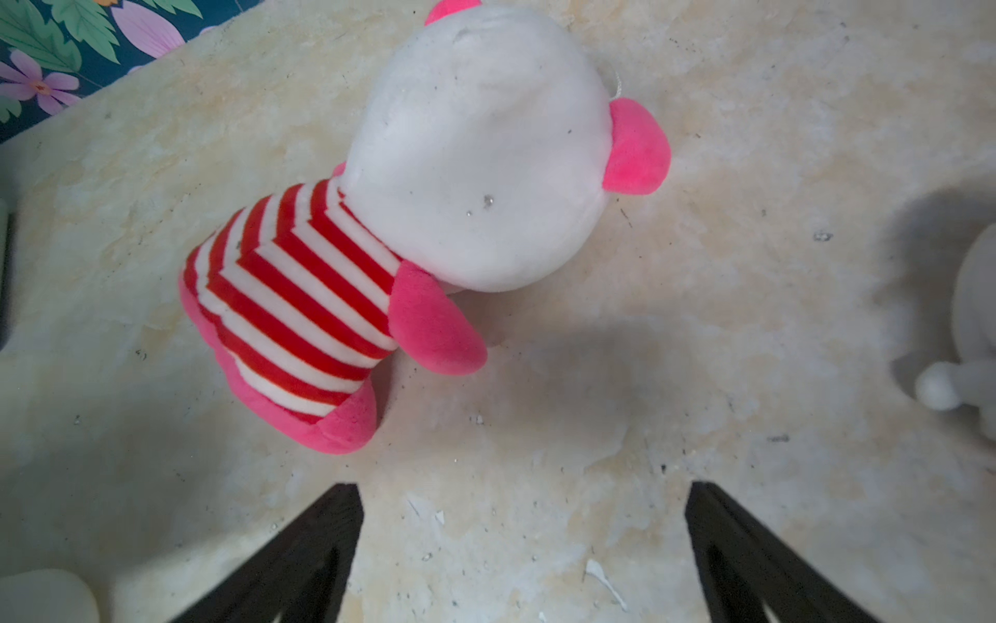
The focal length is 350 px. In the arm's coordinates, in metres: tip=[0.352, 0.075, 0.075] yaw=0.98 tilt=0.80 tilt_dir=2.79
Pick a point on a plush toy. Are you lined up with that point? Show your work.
Plush toy: at (465, 198)
Spot straight below the gripper: (546, 473)
Error right in the picture ≈ -0.014 m
Error up in the picture ≈ 0.085 m
Picture right, in the arm's axes = (cos(yaw), sin(yaw)) = (cos(0.98), sin(0.98)) = (0.557, 0.830)
Picture up, in the arm's axes = (-sin(yaw), cos(yaw)) = (-0.830, 0.557)
Move = error right × picture right + error up × picture up = -0.014 × (0.557, 0.830) + 0.085 × (-0.830, 0.557) = (-0.078, 0.036) m
Goal = tip + move = (0.352, 0.075) + (-0.078, 0.036) = (0.274, 0.111) m
Distance to move = √((-0.078)² + 0.036²) = 0.086 m
Lined up (within 0.02 m)? 0.086 ≥ 0.02, so no
